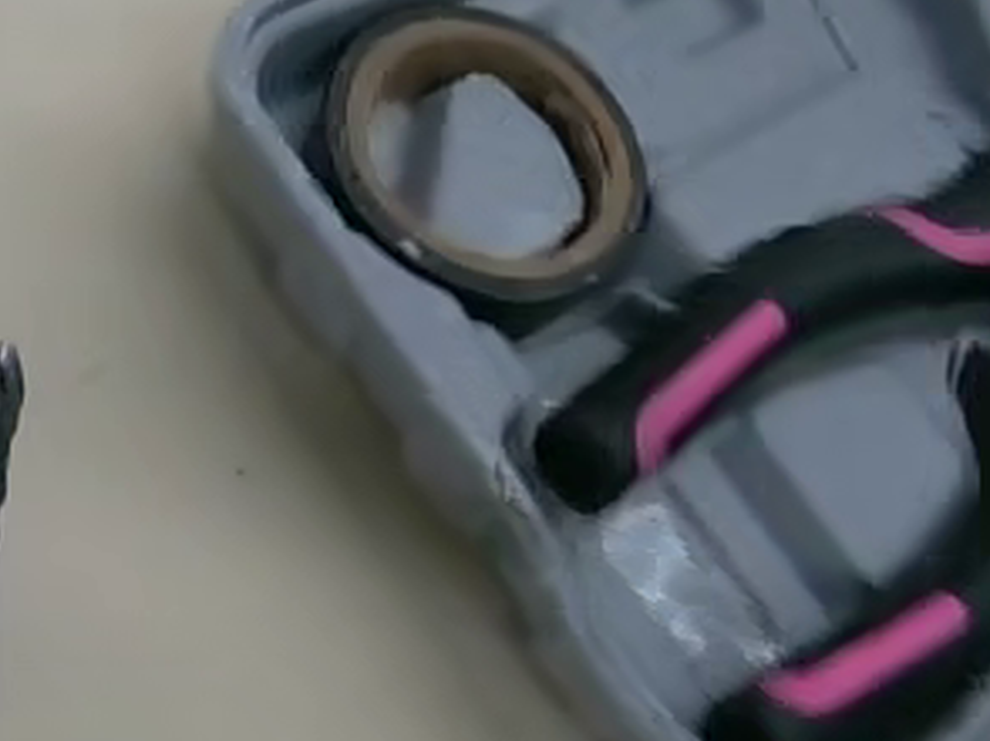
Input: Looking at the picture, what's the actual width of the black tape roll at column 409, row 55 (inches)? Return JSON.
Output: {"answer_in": 1.7}
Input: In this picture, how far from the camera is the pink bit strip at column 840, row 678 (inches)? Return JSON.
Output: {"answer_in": 5.9}
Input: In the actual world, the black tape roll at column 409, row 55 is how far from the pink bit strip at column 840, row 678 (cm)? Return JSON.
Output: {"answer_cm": 9.2}
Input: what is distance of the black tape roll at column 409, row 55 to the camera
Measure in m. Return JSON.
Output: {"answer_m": 0.170}
